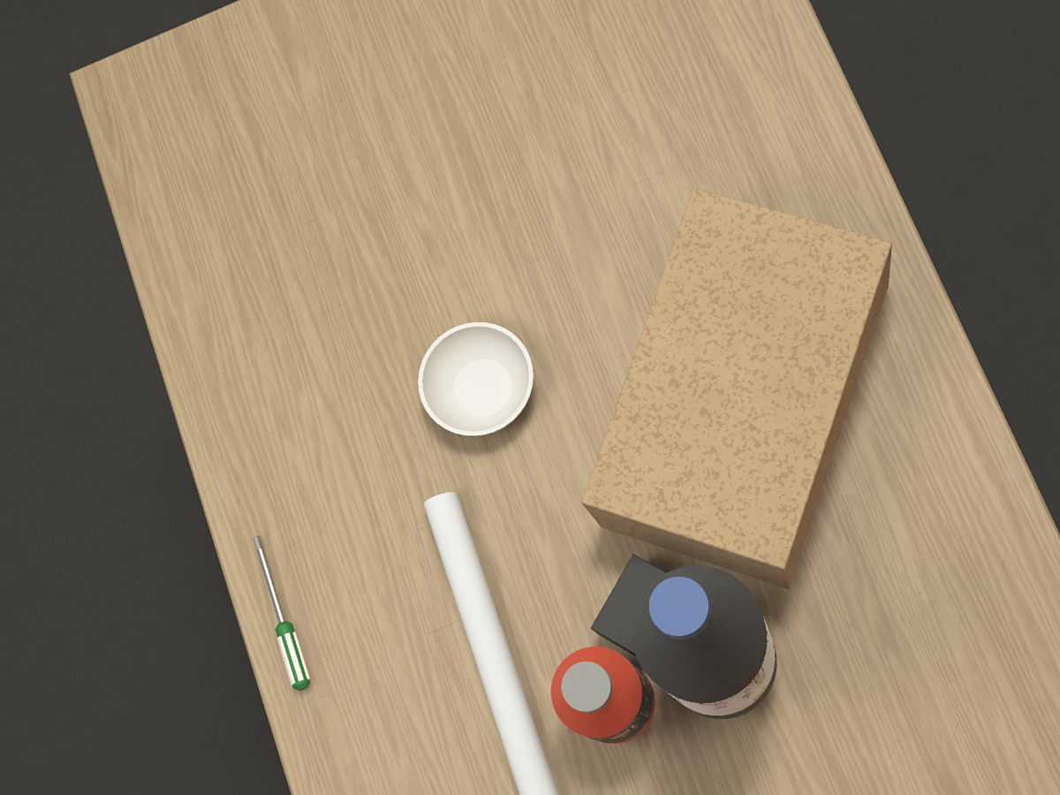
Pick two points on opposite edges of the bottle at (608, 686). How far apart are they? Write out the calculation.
True size ≈ 5.5 cm
Edges: (578, 733), (627, 659)
Size in pixels = √((627 − 578)² + (733 − 659)²) = 89 px
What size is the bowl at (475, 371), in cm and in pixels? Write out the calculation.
True size ≈ 8.0 cm
Edges: (475, 322), (475, 435)
Size in pixels = 435 − 322 = 113 px
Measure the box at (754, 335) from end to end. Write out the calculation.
True size ≈ 23.4 cm
Edges: (682, 553), (794, 216)
Size in pixels = √((794 − 682)² + (553 − 216)²) = 355 px
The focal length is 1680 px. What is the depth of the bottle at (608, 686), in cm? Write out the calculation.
Depth = focal length × true size / size in pixels = 1680 × 5.5 / 89 = 103.8 cm
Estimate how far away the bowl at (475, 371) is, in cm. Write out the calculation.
Depth = focal length × true size / size in pixels = 1680 × 8.0 / 113 = 118.9 cm
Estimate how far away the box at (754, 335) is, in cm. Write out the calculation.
Depth = focal length × true size / size in pixels = 1680 × 23.4 / 355 = 110.7 cm
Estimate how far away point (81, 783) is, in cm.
210.5
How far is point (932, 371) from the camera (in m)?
1.16
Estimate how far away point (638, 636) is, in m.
0.95
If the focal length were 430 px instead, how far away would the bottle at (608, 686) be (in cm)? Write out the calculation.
Depth = focal length × true size / size in pixels = 430 × 5.5 / 89 = 26.6 cm
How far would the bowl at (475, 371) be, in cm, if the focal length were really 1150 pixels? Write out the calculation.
Depth = focal length × true size / size in pixels = 1150 × 8.0 / 113 = 81.4 cm
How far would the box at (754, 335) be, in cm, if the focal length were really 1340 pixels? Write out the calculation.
Depth = focal length × true size / size in pixels = 1340 × 23.4 / 355 = 88.3 cm
